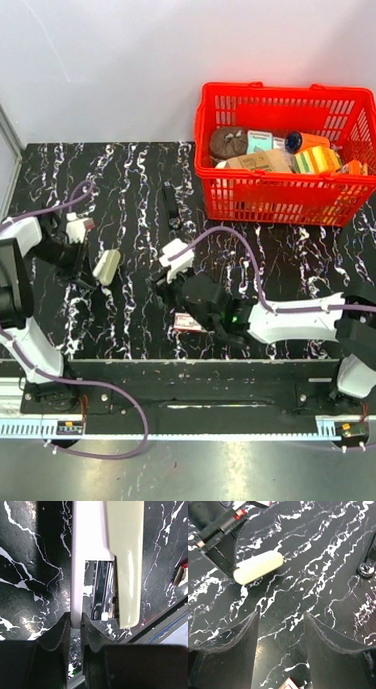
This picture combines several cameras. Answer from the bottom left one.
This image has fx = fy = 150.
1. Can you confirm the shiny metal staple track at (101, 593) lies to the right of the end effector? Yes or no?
Yes
